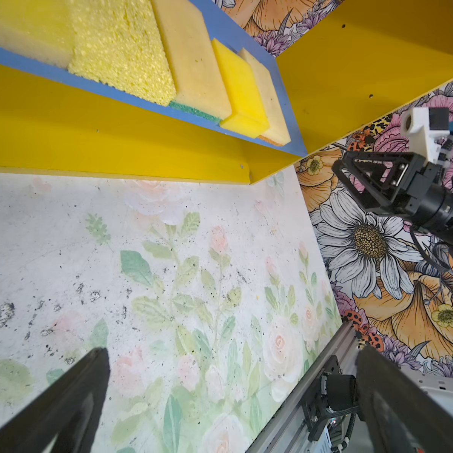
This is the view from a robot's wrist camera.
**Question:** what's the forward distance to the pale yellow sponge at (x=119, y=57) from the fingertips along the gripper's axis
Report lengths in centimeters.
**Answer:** 14.0 cm from the fingertips.

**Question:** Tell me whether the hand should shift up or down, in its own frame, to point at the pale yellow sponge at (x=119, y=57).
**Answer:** In the gripper's frame, the vertical direction toward the pale yellow sponge at (x=119, y=57) is up.

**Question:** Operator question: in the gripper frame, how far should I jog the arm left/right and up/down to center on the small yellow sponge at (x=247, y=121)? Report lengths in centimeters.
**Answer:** The gripper should go 1.8 cm right and 5.0 cm up.

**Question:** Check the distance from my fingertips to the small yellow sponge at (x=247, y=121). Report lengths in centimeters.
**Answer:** 24.9 cm.

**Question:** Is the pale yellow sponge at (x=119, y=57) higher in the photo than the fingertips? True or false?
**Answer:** True.

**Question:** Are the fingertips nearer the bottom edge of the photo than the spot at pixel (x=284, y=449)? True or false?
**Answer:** False.

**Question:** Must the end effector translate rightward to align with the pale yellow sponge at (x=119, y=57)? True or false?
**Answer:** false

